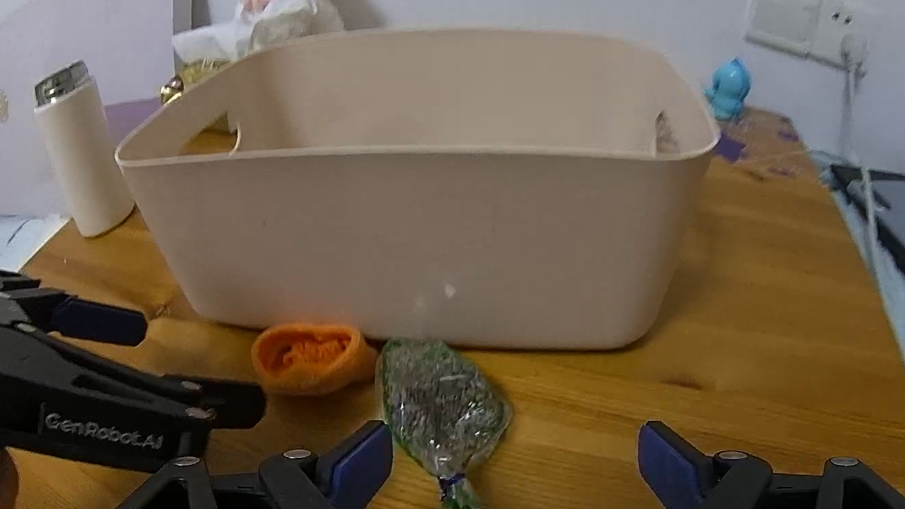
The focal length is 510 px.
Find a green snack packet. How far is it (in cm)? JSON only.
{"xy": [448, 417], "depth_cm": 20.3}
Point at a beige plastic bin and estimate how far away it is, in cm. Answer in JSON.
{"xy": [489, 188], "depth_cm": 17.9}
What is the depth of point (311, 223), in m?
0.193
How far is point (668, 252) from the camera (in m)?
0.212
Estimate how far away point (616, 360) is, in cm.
25.9
